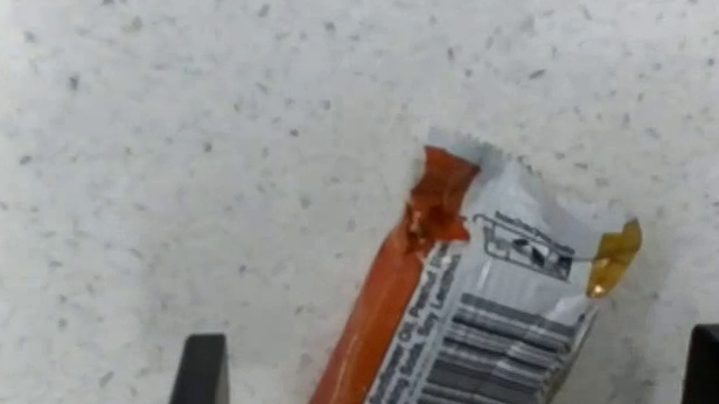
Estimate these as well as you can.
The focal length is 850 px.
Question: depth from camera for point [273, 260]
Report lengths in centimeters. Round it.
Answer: Roughly 17 centimetres

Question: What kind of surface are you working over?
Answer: It is a pale, off-white surface with small grey speckles.

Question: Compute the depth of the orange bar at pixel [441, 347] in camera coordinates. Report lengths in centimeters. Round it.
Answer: Roughly 15 centimetres

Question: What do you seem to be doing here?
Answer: I seem to be reaching to pick up a snack wrapper or packet.

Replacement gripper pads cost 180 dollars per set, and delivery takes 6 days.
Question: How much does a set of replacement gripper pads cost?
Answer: 180 dollars

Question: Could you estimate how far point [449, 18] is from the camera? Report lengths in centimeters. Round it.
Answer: Roughly 16 centimetres

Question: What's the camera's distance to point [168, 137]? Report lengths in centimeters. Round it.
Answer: Roughly 16 centimetres

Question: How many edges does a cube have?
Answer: Twelve edges

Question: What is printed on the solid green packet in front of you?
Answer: The packet is orange and white, not green.

